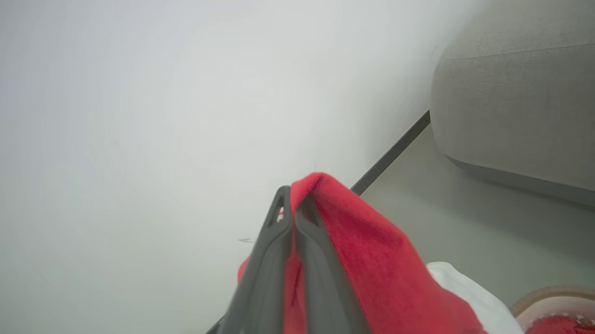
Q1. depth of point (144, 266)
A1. 0.490 meters

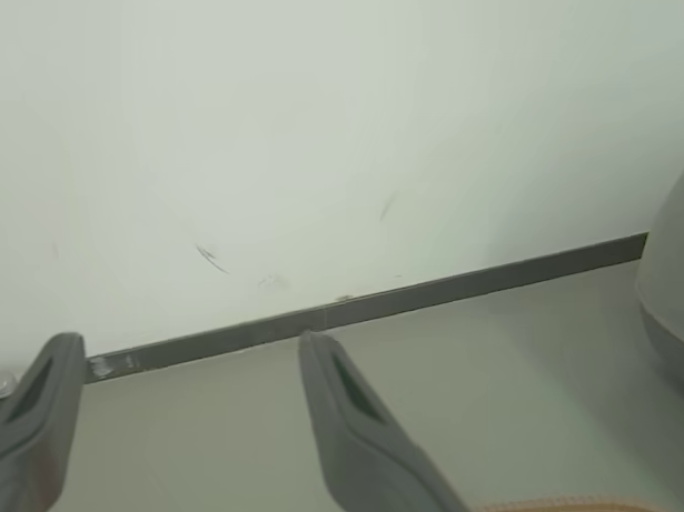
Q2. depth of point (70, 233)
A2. 0.691 meters

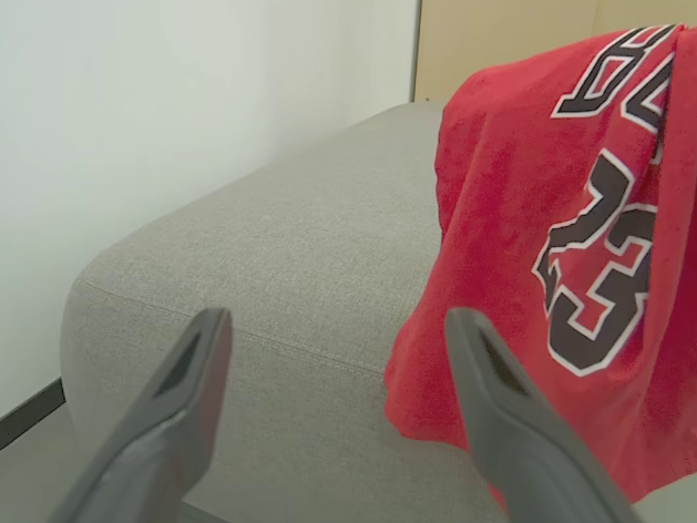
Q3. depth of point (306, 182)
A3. 0.716 meters

